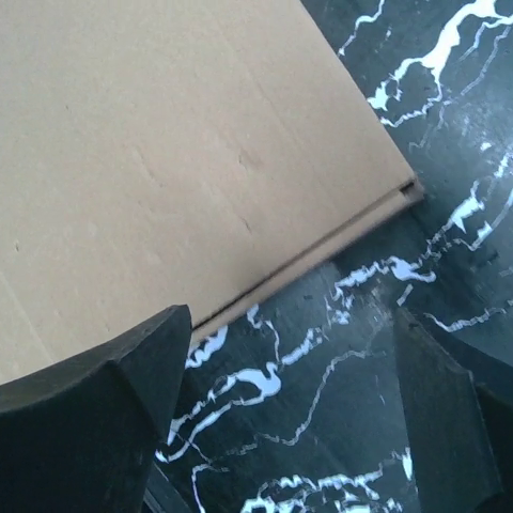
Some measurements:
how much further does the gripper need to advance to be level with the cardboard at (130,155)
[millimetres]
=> 75 millimetres
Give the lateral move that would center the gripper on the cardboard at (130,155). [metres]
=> 0.067 metres to the left
